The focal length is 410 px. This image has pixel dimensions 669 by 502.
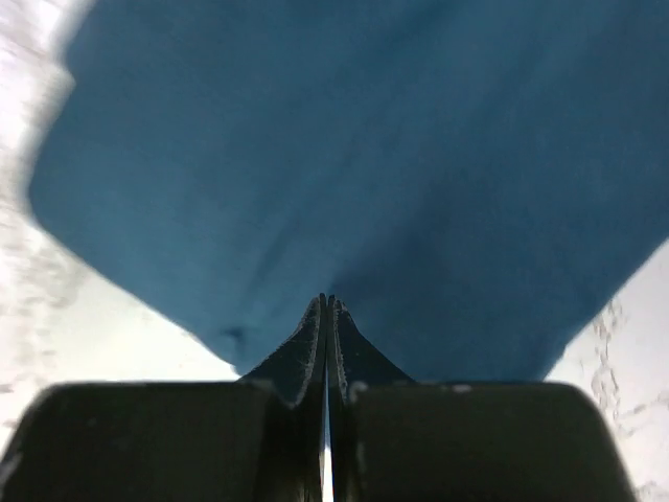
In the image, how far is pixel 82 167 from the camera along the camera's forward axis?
199mm

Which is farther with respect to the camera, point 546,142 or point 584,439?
point 546,142

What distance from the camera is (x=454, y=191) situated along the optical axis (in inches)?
6.50

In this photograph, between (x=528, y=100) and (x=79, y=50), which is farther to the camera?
(x=79, y=50)

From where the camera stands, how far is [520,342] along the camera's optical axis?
17.4 centimetres

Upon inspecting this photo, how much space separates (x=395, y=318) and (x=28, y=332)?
21.9cm

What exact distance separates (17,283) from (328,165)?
7.85 inches

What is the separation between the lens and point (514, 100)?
0.15 metres

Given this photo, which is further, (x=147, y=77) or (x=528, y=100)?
(x=147, y=77)

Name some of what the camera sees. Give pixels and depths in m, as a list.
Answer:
- teal cloth [366, 157]: 0.170 m

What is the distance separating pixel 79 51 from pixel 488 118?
188mm

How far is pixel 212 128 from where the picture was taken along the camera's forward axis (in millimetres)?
179

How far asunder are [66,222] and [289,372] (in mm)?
184

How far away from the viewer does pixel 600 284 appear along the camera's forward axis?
0.17 meters

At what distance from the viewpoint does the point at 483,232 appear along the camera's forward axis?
16.6 cm

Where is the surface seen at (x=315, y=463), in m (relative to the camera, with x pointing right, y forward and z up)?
(-0.003, 0.062, -0.032)

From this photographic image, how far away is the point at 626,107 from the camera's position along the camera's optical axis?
147mm

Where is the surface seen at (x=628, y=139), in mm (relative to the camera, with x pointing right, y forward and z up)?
(109, 149, 41)
